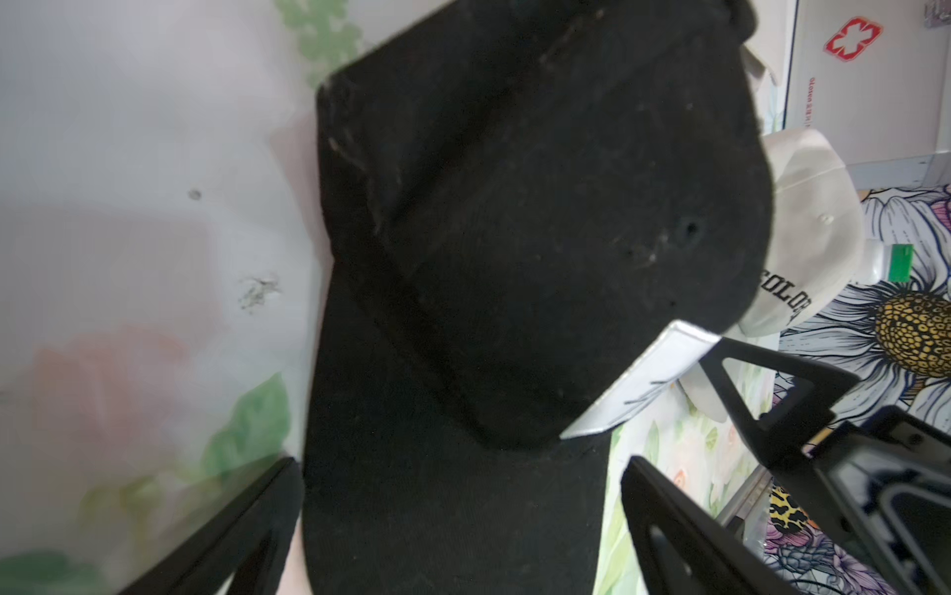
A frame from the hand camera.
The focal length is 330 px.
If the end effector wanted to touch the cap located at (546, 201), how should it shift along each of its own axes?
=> 1.8 cm right, 7.1 cm up, 1.1 cm forward
